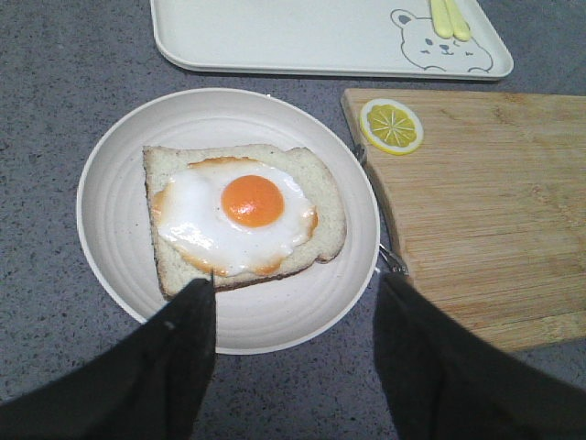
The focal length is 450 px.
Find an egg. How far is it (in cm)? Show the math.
Location: (234, 214)
Edge pixels: (188, 168), (280, 261)
Span in pixels = sqrt((280 - 188)^2 + (261 - 168)^2) = 131 px
True span: about 8.7 cm
Depth = focal length * true span / span in pixels = 450 * 8.7 / 131 = 29.9 cm
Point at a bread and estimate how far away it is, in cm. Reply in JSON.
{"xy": [161, 160], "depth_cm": 30.3}
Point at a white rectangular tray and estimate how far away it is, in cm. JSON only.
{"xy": [299, 37], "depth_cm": 43.7}
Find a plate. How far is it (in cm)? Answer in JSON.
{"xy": [273, 315], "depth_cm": 28.6}
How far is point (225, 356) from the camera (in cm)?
27.2
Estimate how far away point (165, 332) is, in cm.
8.5
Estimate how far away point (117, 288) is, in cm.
25.3
